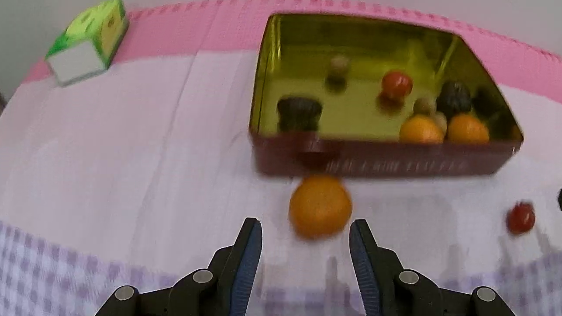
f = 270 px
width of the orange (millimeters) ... 40
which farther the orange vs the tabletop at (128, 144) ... tabletop
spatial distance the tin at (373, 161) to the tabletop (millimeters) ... 215
